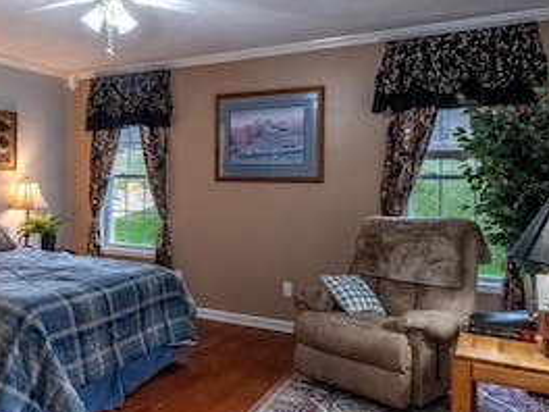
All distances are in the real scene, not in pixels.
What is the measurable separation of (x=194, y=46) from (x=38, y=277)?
7.85ft

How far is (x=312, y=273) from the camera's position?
16.1 ft

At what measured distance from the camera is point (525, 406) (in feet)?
12.2

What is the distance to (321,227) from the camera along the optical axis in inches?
192

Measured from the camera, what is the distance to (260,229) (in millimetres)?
5076

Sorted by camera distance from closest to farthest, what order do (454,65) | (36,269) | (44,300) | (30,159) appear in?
(44,300) < (36,269) < (454,65) < (30,159)

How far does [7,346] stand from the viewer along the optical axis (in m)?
2.65

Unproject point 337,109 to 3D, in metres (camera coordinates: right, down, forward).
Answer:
(0.45, -0.78, 4.79)

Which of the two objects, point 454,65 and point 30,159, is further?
point 30,159

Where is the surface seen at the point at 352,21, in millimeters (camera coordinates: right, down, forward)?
(510, -1318, 4288)

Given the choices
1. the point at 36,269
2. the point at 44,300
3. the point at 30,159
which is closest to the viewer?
the point at 44,300

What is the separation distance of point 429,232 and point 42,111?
12.0 feet

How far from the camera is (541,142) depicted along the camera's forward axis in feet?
11.0

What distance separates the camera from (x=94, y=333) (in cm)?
307

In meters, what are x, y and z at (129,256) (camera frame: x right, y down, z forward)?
(-1.46, 0.51, 5.64)

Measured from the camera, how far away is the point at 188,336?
3.93m

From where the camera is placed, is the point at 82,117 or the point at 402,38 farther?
the point at 82,117

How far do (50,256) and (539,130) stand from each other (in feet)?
10.6

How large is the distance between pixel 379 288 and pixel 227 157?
180 cm

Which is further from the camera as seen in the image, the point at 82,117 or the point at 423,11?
the point at 82,117

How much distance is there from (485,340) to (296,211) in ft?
6.85

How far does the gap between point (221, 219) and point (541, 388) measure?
299 centimetres

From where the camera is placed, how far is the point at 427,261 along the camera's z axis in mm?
3917
